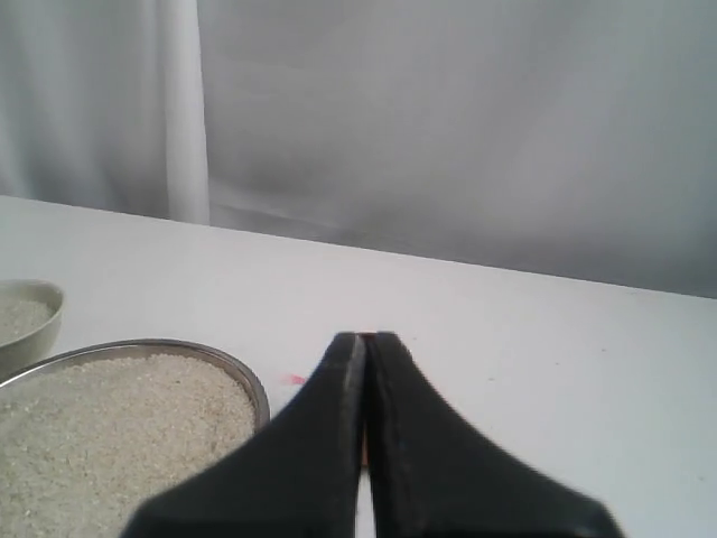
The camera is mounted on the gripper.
Is distance camera to the steel plate at (249, 376) smaller than 40 inches? (yes/no) yes
Compute the depth of the spot at pixel (271, 259) in camera coordinates. (in inches) Close to 27.6 inches.
which of the spot at pixel (101, 182) and the spot at pixel (271, 479) does the camera see from farther away The spot at pixel (101, 182), by depth.
The spot at pixel (634, 206) — depth in inches? About 30.1 inches from the camera.
How far is the steel plate at (249, 376) from the spot at pixel (564, 177) in inches? It comes to 21.1 inches.
I want the one farther from the camera, the spot at pixel (564, 177) or the spot at pixel (82, 420). That's the spot at pixel (564, 177).
